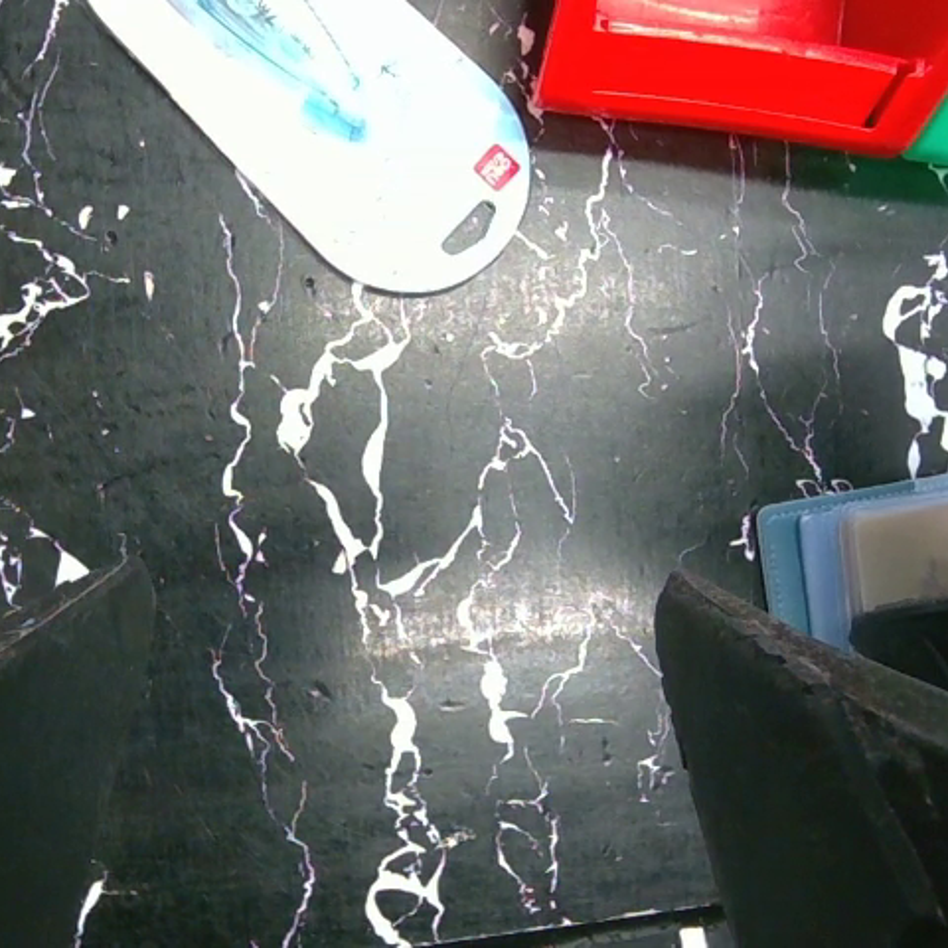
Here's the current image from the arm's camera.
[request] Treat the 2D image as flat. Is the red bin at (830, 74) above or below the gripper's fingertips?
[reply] Above
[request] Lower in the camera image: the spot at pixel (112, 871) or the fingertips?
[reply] The spot at pixel (112, 871)
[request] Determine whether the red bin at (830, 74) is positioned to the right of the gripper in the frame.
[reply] Yes
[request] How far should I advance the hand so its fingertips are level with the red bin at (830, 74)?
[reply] 16.8 centimetres
